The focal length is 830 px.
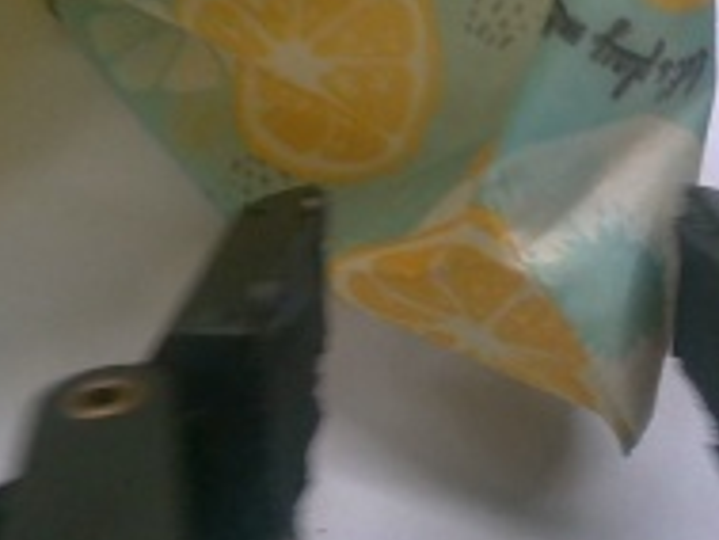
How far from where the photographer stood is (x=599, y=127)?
0.304 feet

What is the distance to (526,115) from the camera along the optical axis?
90 millimetres

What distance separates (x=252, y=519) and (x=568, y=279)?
0.041 metres

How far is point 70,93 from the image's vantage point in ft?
0.607

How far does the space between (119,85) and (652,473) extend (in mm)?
131

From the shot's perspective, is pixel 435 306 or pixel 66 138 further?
pixel 66 138

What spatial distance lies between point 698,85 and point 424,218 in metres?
0.037

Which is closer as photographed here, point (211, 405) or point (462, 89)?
point (211, 405)

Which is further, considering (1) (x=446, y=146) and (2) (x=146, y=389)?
(1) (x=446, y=146)

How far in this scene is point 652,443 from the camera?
0.150 meters

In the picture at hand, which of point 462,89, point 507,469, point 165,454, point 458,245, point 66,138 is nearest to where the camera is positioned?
point 165,454

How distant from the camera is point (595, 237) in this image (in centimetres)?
9.2

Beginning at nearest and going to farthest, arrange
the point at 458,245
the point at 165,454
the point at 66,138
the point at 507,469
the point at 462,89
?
the point at 165,454 → the point at 458,245 → the point at 462,89 → the point at 507,469 → the point at 66,138

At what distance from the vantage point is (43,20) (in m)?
0.192

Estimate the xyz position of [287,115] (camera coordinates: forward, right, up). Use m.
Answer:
(0.145, -0.012, 0.027)

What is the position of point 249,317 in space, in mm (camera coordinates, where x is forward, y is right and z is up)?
(78, -10, -4)

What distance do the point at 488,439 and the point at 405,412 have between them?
0.052 ft

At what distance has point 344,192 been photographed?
0.484ft

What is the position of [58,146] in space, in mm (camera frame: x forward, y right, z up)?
(179, -63, 27)

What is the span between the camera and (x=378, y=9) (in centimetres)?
11.6

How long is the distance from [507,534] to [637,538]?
0.022m

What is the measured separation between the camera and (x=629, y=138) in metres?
0.095
